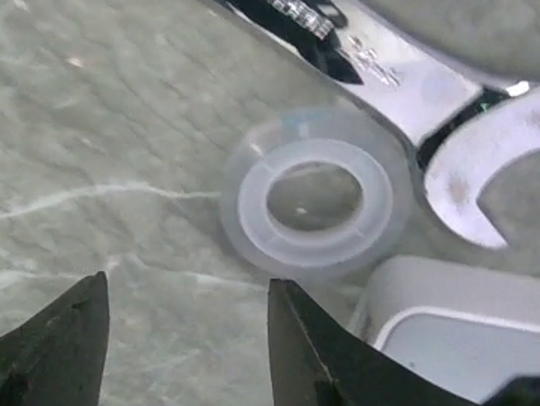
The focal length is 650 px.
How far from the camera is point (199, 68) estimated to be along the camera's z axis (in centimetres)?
15.8

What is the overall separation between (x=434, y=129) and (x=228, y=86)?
0.170 ft

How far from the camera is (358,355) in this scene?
0.09 m

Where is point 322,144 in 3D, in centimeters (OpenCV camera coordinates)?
(1.3, -1.5, 16.8)

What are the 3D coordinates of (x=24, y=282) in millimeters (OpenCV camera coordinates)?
(-76, 24, 194)

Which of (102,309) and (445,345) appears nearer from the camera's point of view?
(102,309)

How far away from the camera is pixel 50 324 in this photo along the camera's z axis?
0.10 meters

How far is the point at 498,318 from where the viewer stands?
0.18m

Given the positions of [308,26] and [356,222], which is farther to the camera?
[356,222]

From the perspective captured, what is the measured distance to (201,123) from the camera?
16.6 cm

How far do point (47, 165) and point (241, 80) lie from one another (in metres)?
0.06

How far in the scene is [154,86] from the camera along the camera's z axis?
16.0 cm

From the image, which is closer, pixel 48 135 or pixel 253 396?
pixel 48 135

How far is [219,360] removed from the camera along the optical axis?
0.21m

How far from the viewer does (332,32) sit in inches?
5.92

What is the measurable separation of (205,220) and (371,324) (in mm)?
56

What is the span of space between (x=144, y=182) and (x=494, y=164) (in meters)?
0.09
